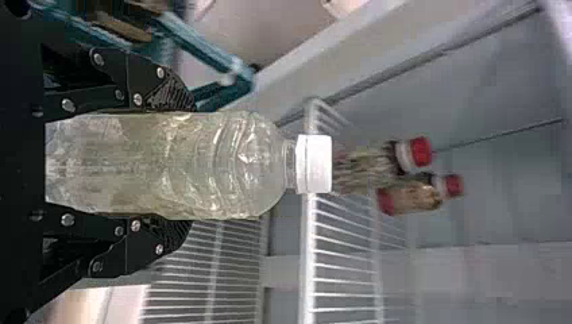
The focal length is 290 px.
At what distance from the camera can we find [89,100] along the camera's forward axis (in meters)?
0.11

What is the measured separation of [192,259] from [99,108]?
71.6cm

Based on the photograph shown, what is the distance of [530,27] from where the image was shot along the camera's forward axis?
32.5cm

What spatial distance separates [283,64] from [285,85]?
0.102 ft

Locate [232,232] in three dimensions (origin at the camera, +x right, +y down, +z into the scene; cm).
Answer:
(-16.9, 21.1, 85.4)

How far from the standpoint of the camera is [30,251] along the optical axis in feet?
0.27

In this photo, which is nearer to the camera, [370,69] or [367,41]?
[367,41]

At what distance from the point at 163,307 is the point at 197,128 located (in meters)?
0.68

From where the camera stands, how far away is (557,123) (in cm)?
49.7

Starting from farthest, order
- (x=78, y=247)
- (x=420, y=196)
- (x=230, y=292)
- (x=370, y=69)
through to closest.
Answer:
(x=230, y=292) → (x=420, y=196) → (x=370, y=69) → (x=78, y=247)

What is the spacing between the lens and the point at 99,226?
109mm

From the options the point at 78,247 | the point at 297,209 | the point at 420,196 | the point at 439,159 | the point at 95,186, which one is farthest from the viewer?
the point at 297,209

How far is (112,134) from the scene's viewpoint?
0.14 meters

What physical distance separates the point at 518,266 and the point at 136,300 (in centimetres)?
72.9

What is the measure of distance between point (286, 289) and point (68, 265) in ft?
2.62

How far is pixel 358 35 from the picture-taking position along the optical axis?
0.35 m

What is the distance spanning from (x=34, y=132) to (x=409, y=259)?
2.071 feet

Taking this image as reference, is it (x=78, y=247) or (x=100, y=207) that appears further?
(x=100, y=207)

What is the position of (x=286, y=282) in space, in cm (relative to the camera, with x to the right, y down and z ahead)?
(-1.1, 34.0, 81.2)

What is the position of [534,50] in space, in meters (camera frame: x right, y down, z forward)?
(0.298, -0.134, 0.354)

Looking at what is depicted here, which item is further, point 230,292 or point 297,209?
point 297,209

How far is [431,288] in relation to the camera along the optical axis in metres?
0.55

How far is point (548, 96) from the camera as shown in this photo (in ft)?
1.41
